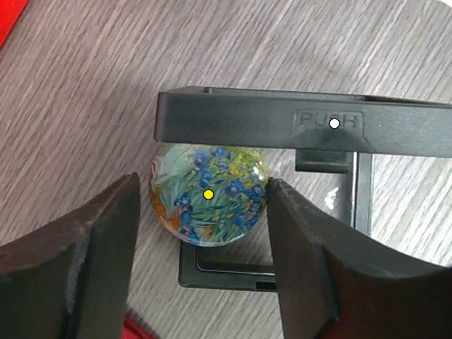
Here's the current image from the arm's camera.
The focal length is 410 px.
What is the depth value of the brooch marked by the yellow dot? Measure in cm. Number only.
13.1
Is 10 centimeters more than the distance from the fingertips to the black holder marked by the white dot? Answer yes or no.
yes
